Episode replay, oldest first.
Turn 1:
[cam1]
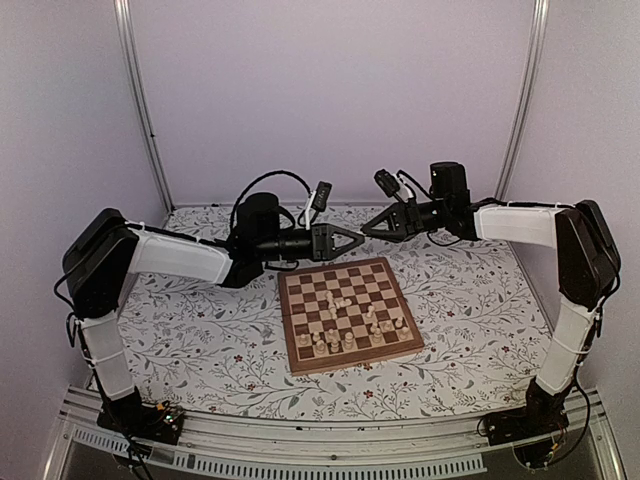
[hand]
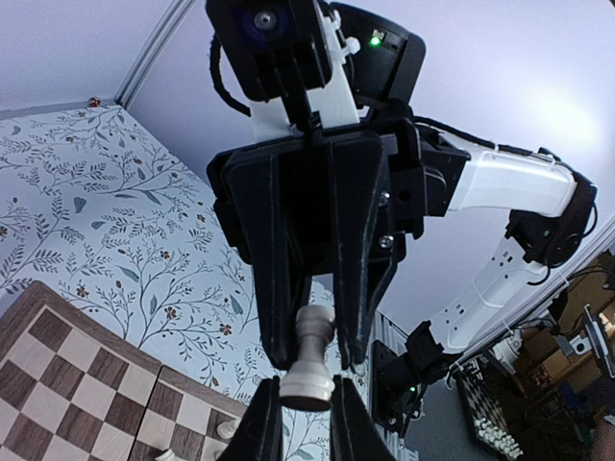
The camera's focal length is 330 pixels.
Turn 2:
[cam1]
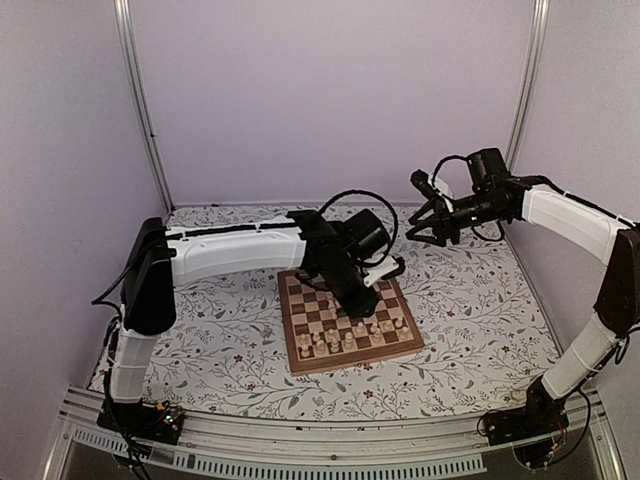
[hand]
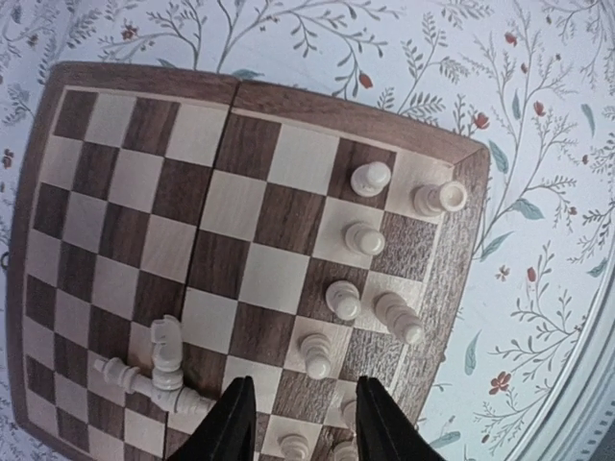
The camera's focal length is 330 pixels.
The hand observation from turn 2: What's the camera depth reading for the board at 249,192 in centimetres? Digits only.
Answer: 15.9
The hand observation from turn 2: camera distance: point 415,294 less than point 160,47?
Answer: yep
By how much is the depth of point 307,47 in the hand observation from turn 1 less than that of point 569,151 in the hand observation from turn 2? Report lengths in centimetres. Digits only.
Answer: 8.2
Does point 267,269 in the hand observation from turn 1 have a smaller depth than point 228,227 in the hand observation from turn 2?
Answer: yep
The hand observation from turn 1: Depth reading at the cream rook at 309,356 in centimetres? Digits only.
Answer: 8.7
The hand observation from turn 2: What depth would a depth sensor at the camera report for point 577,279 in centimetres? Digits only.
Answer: 18.4
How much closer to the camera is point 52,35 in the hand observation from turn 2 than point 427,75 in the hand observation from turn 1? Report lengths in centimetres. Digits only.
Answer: 35.5
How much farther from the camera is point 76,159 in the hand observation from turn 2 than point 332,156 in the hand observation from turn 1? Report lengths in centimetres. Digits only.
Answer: 4.3
